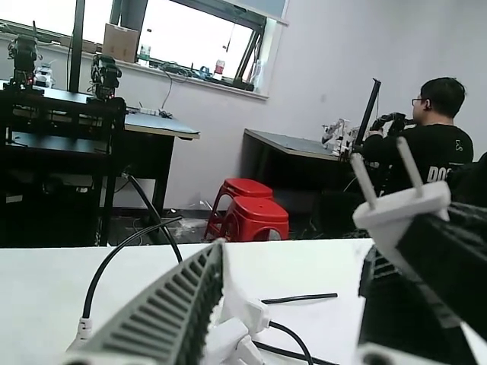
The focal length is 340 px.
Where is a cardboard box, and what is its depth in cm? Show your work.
Location: (122, 42)
Edge pixels: (118, 59), (123, 27)
Apparent size = √((123 − 118)² + (59 − 27)²) = 32 px
Real size ≈ 11.3 cm
Distance from the camera = focal length × real size ÷ apparent size = 340 × 11.3 ÷ 32 = 120.1 cm
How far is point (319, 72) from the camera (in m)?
1.703
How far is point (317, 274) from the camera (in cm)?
46.2
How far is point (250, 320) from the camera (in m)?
0.334
